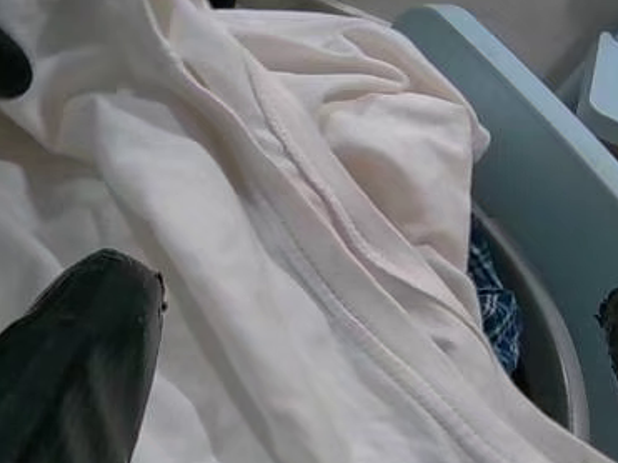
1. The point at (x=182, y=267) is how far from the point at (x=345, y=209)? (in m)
Roughly 0.065m
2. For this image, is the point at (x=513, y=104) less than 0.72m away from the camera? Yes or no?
Yes
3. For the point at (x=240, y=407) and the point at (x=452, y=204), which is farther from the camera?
The point at (x=452, y=204)
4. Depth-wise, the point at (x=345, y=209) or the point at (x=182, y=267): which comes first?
The point at (x=182, y=267)
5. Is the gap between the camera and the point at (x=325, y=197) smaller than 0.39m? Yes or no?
Yes
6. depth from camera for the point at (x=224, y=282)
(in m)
Roughly 0.202m
